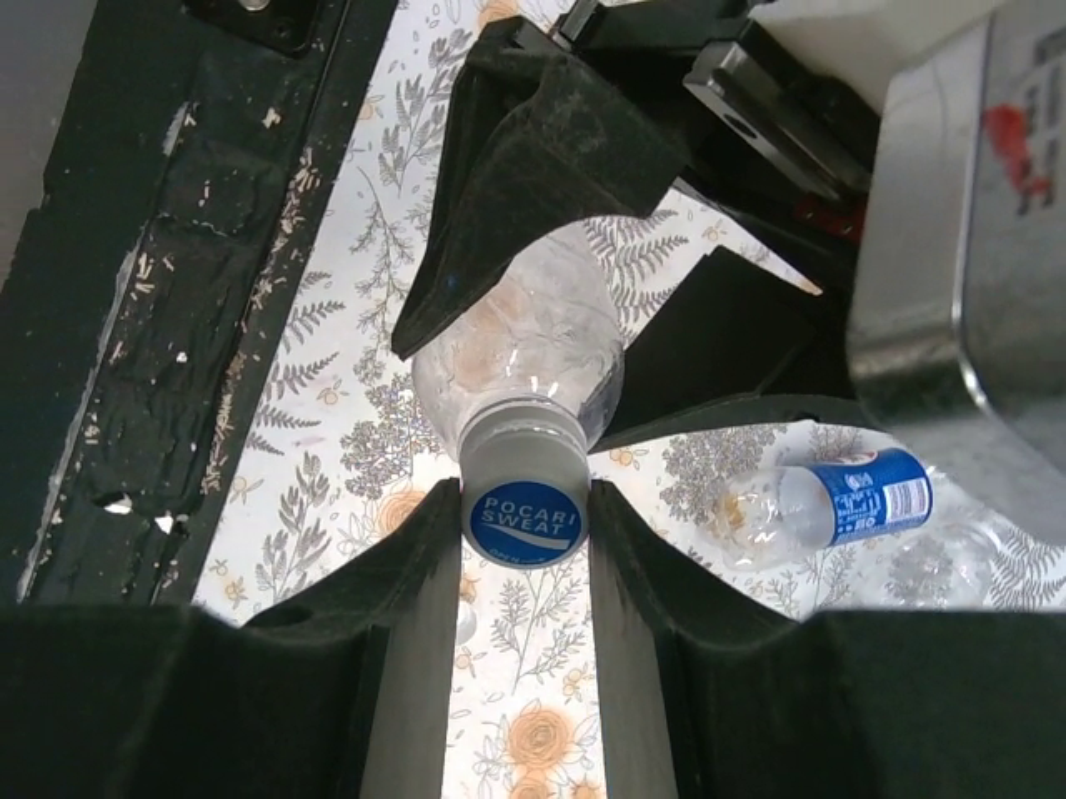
(1) The spot occupied by the bottle at (520, 382) is where the white cap at (523, 450) needs to end up; what move in the camera's left/right, up/down and forward/back directions gets it there?
Solution: Left: 0.1 cm / up: 1.6 cm / forward: 2.3 cm.
(2) Looking at the gripper camera image, is the white cap at (523, 450) narrower than 5.9 cm? Yes or no?
Solution: Yes.
